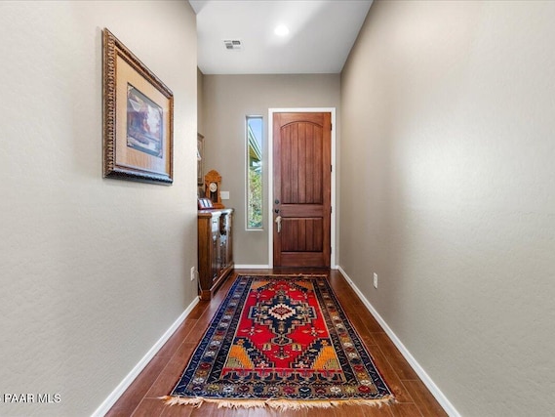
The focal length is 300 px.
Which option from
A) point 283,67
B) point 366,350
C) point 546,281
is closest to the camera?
point 546,281

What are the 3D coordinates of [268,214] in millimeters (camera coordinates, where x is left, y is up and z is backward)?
(128, -86, -4355)

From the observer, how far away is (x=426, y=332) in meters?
1.63

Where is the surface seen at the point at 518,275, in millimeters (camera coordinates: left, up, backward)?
(-819, -229, -1007)

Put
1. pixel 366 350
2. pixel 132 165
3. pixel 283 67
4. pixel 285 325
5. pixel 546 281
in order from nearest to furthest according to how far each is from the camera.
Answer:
pixel 546 281, pixel 132 165, pixel 366 350, pixel 285 325, pixel 283 67

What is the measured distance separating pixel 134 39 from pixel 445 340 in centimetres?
231

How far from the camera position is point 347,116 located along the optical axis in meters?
3.79

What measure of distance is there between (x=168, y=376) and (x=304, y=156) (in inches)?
130

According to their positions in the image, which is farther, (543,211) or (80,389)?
(80,389)

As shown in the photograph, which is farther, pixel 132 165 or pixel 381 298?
pixel 381 298

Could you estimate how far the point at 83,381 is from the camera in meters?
1.25

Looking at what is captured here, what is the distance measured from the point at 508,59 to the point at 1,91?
1667mm

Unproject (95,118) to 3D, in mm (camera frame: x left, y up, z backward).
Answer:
(830, 409, -1340)

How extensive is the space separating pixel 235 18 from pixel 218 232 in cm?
222

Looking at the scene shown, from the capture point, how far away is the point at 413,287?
182 centimetres

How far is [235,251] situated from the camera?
4357 mm

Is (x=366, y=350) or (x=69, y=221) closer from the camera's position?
(x=69, y=221)

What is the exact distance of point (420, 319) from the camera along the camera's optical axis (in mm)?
1710

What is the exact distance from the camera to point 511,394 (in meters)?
1.03

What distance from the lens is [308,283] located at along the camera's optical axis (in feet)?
11.7

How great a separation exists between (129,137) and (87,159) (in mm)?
372

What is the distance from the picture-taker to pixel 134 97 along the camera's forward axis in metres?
1.66

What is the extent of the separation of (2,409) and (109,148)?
40.9 inches
